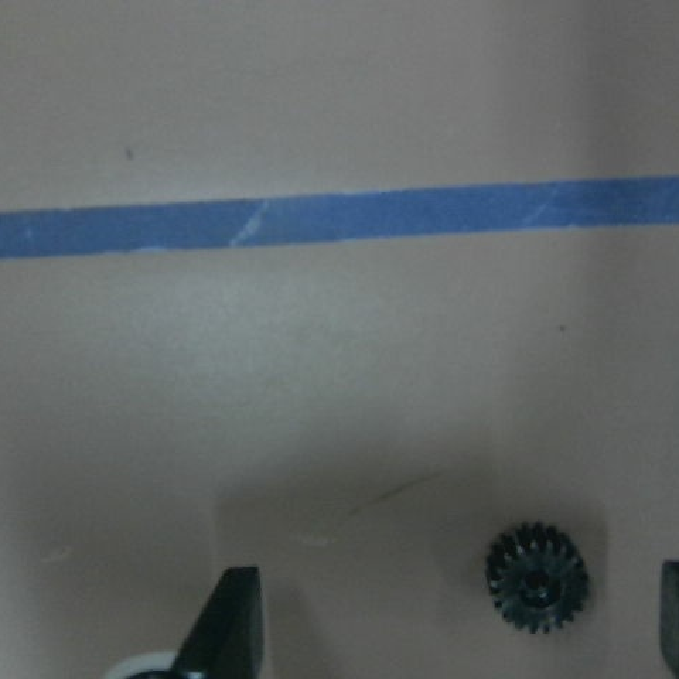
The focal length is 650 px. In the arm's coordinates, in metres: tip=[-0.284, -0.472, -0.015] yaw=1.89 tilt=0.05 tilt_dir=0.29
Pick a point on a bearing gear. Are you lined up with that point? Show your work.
Bearing gear: at (535, 576)
Where the gripper would land: (456, 576)
Error right in the image ≈ 0.016 m
Error up in the image ≈ 0.007 m
Image right, in the arm's axes = (cos(yaw), sin(yaw)) = (cos(1.89), sin(1.89)) = (-0.314, 0.949)
Image up, in the arm's axes = (-sin(yaw), cos(yaw)) = (-0.949, -0.314)
Move = error right * image right + error up * image up = 0.016 * (-0.314, 0.949) + 0.007 * (-0.949, -0.314) = (-0.012, 0.013) m
New position = tip + move = (-0.284, -0.472) + (-0.012, 0.013) = (-0.296, -0.459) m
Length of the move = sqrt((-0.012)^2 + 0.013^2) = 0.018 m
Lined up (within 0.02 m)? 0.018 < 0.02, so yes
